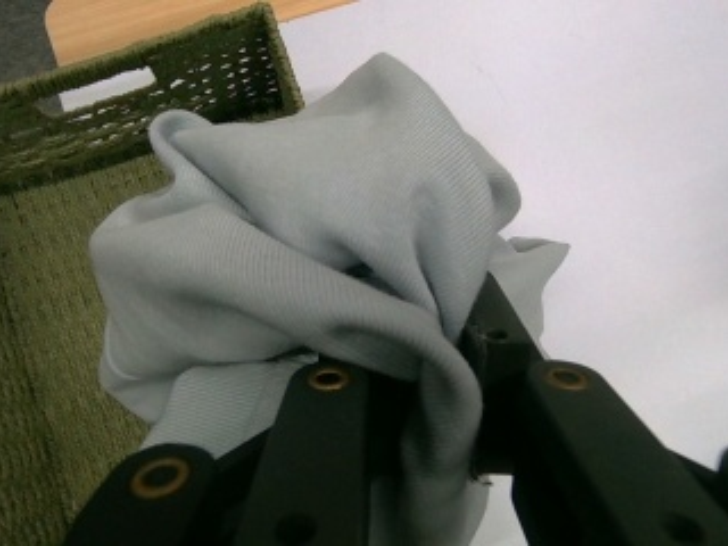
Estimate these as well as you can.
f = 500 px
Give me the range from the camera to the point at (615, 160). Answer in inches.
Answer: 17.4
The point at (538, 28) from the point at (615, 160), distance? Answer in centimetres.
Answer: 14.2
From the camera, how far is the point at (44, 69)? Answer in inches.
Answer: 42.2
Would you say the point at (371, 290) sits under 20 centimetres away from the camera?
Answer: yep
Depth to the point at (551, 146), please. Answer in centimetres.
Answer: 44.0
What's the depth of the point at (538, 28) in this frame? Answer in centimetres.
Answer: 45.5
